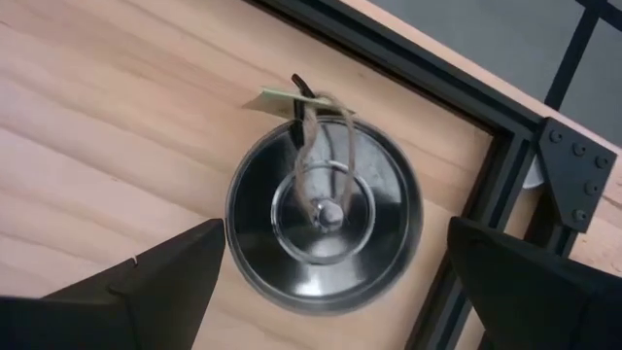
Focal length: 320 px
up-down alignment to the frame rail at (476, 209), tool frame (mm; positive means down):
42
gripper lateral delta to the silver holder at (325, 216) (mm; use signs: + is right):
-4
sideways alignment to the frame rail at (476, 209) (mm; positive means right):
106
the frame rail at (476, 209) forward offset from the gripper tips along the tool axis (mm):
100
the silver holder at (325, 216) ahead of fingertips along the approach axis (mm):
9
